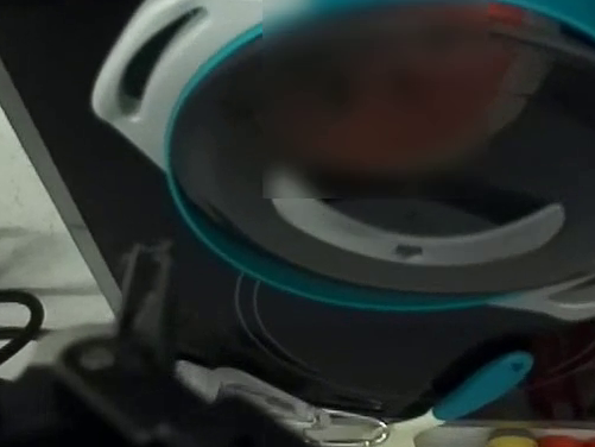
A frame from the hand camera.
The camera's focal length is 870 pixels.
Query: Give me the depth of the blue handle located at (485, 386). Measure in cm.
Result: approx. 43.8 centimetres
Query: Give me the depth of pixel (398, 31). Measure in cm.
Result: approx. 16.1 centimetres
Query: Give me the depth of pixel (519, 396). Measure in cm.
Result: approx. 47.3 centimetres
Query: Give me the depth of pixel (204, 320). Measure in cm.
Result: approx. 42.8 centimetres
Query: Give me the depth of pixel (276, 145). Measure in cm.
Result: approx. 19.0 centimetres
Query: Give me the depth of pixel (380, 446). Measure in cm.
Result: approx. 50.7 centimetres
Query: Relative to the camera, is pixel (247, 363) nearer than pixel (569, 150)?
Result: no
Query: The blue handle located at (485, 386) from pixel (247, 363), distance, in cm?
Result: approx. 12.0 centimetres
